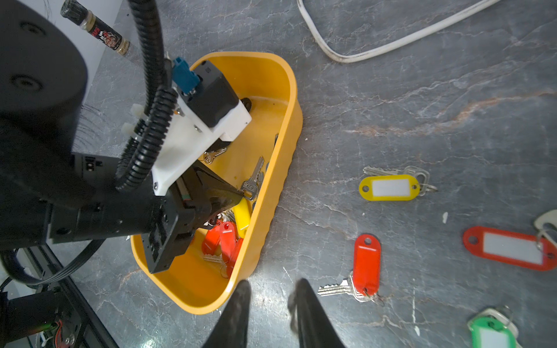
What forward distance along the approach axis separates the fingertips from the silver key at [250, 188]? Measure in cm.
About 15 centimetres.
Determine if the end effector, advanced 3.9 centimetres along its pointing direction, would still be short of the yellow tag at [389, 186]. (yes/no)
Yes.
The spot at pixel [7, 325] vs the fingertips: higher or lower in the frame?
In the frame, the spot at pixel [7, 325] appears lower than the fingertips.
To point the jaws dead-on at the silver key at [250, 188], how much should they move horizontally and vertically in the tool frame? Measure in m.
Left: 0.03 metres, down: 0.04 metres.
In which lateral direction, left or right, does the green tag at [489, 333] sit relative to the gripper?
Right.
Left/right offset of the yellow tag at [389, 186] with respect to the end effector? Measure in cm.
Right: 11 centimetres.
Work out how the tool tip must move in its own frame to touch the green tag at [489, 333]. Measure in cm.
Right: 15 centimetres, down: 7 centimetres, forward: 1 centimetre.
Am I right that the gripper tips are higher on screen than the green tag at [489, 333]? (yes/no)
Yes.
